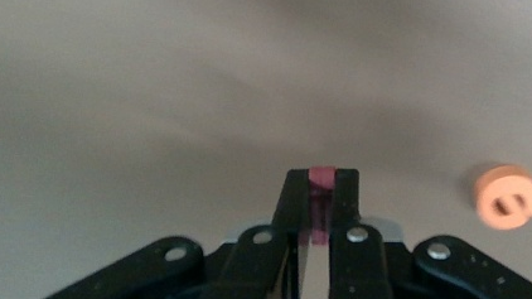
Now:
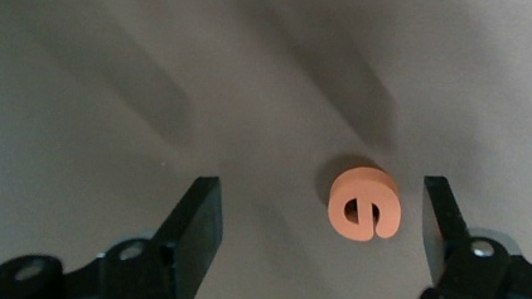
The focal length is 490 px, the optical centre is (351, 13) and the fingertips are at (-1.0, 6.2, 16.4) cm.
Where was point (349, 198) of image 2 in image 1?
[494, 196]
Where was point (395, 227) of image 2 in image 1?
out of view
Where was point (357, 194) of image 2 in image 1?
[501, 191]
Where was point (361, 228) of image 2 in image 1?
[510, 218]
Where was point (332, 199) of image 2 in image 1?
[479, 200]
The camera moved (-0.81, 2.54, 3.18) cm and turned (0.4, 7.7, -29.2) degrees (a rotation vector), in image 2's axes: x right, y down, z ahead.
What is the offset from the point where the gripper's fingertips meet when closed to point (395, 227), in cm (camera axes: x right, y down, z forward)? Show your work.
Match in image 1: out of view, so can't triangulate
Estimated depth ≈ 17.0 cm
Right of the camera = (x − centre x) × depth ÷ focal length = (395 − 351) × 17.0 ÷ 490 = 1.5 cm
Down from the camera = (y − centre y) × depth ÷ focal length = (227 − 13) × 17.0 ÷ 490 = 7.4 cm
Offset = (right, down, depth) − fingertips = (1.5, 7.4, 17.0) − (-1.0, 6.2, 16.4) = (2.5, 1.2, 0.6) cm
Would closing now pinch that exact spot? maybe
